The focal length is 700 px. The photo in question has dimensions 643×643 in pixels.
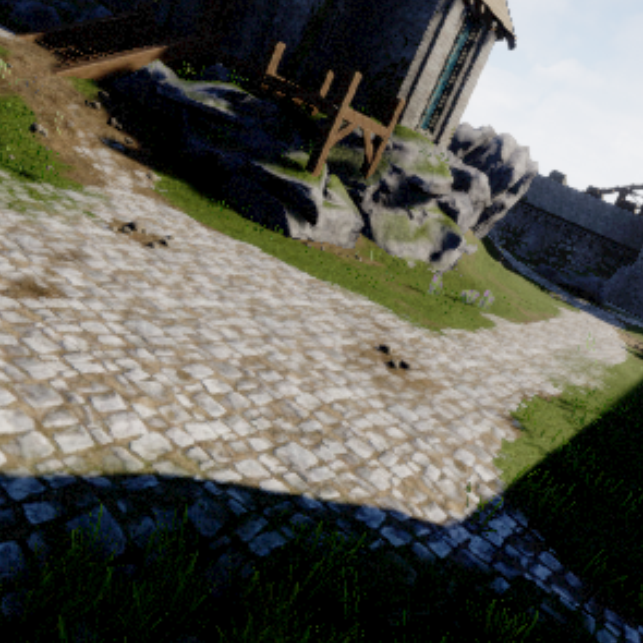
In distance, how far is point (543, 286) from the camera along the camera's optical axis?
38656 millimetres

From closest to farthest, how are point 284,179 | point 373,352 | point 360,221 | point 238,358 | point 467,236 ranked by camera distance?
point 238,358
point 373,352
point 284,179
point 360,221
point 467,236

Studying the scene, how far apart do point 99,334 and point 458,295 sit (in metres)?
15.8

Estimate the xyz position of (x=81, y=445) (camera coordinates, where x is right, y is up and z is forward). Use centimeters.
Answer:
(-217, -110, 659)

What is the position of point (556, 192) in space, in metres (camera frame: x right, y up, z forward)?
(19.44, 10.68, 55.89)

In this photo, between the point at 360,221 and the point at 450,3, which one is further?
the point at 450,3

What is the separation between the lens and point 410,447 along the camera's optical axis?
9474 millimetres

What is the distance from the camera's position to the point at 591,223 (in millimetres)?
54592

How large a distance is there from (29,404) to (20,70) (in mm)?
14587

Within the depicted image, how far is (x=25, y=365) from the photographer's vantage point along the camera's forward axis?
721cm

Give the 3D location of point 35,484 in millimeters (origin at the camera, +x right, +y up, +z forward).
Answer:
(-2278, -1280, 5859)

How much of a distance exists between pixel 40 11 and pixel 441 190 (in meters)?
14.7

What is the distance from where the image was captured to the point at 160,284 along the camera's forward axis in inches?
442

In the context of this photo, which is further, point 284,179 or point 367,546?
point 284,179

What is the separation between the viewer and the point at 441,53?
25.1 m

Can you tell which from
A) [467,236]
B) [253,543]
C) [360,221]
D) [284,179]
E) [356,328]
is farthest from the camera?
[467,236]

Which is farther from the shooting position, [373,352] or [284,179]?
[284,179]

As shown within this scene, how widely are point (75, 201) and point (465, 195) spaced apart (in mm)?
16447

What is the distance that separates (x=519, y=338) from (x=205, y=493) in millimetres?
15041

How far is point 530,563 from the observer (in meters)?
8.39

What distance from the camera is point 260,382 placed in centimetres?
928

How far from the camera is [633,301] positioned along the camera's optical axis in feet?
164

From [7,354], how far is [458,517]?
17.7 ft
